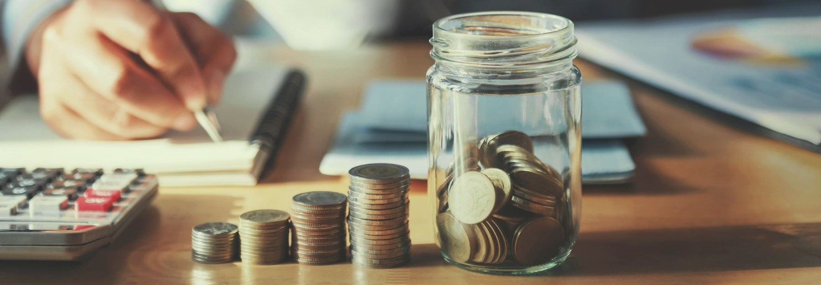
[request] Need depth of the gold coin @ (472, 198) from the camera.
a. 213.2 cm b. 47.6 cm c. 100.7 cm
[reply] b. 47.6 cm
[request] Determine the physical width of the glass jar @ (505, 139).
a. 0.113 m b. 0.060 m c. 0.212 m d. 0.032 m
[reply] b. 0.060 m
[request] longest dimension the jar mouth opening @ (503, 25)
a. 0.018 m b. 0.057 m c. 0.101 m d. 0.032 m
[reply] b. 0.057 m
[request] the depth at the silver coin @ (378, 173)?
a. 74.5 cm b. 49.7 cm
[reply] b. 49.7 cm
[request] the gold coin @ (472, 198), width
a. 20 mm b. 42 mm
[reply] a. 20 mm
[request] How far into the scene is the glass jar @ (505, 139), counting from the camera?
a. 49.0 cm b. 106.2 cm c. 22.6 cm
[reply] a. 49.0 cm
